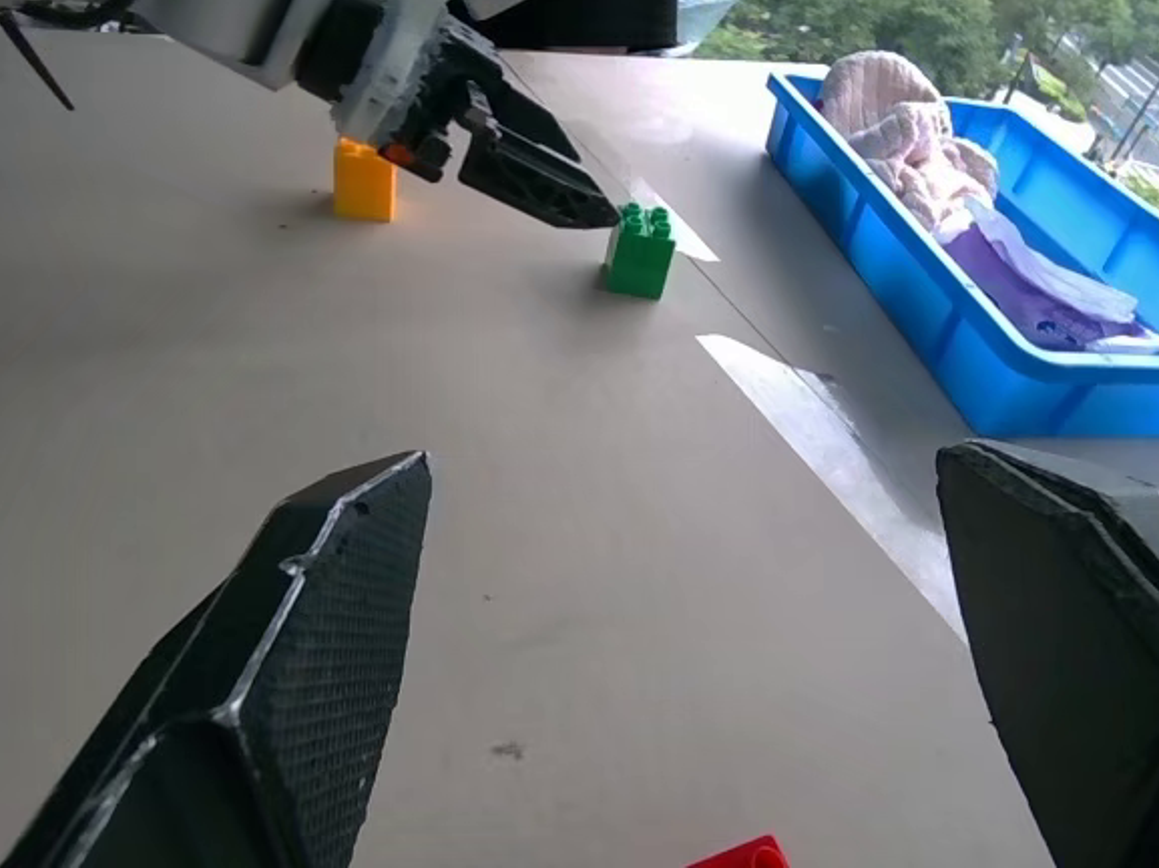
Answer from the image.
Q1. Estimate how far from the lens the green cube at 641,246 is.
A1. Depth: 40.3 cm.

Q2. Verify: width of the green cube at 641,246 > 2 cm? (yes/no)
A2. Yes

